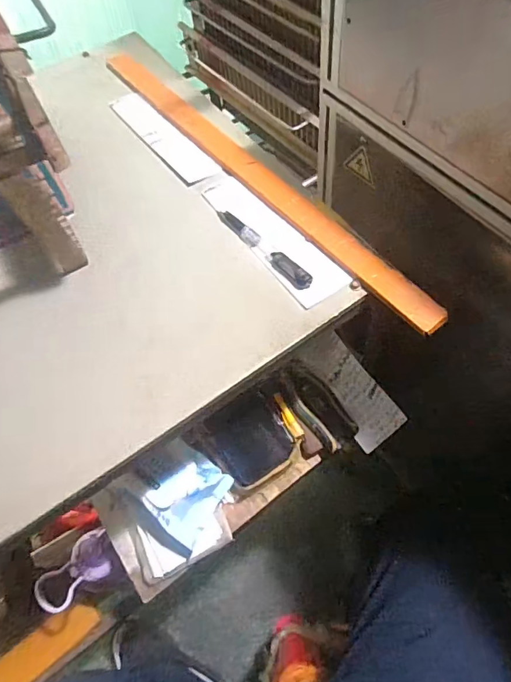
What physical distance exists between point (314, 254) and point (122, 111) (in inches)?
14.21

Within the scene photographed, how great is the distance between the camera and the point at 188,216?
1.747 ft

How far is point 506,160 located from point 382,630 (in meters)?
0.511

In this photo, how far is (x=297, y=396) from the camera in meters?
0.641

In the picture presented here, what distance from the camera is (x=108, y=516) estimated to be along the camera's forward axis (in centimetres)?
63.4

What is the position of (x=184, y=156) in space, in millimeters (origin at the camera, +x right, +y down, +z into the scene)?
(-88, -232, 578)

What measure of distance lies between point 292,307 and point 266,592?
865 mm

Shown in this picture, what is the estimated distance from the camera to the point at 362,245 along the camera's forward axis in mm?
468

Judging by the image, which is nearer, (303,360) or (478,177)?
(478,177)

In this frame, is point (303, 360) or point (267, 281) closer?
point (267, 281)

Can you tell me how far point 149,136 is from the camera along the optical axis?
60.4 centimetres

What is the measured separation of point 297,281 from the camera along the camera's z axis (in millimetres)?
455

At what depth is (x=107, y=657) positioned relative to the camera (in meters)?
1.022

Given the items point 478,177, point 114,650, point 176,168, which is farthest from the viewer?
point 114,650

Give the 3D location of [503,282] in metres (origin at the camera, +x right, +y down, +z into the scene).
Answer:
(0.287, -0.068, 0.507)

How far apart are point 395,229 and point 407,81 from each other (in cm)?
19.2

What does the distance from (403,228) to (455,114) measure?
0.598ft

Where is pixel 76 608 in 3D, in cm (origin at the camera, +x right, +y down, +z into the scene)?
(-29.5, 44.4, 80.5)

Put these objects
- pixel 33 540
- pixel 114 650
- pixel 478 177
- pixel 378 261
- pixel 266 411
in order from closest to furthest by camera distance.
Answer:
pixel 478 177
pixel 378 261
pixel 266 411
pixel 33 540
pixel 114 650

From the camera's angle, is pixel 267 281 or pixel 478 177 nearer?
pixel 478 177

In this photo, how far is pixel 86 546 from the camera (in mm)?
681

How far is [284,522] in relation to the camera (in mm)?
1103

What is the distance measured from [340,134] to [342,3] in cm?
13.5
